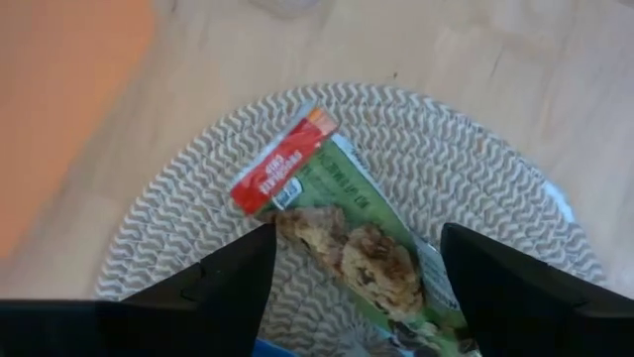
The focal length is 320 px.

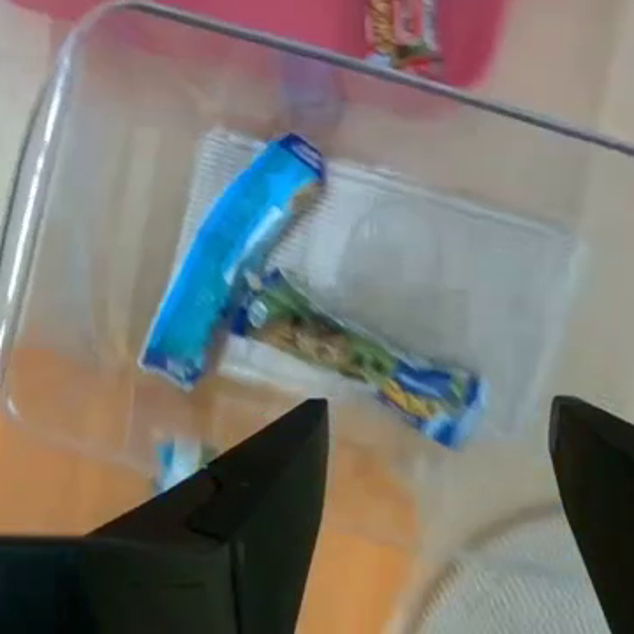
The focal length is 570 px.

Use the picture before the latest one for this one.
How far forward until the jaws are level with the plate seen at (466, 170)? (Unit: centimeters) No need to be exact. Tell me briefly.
The plate seen at (466, 170) is 3cm ahead.

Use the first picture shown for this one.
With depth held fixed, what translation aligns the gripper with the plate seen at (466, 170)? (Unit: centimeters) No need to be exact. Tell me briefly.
Translate 5cm to the right and 1cm up.

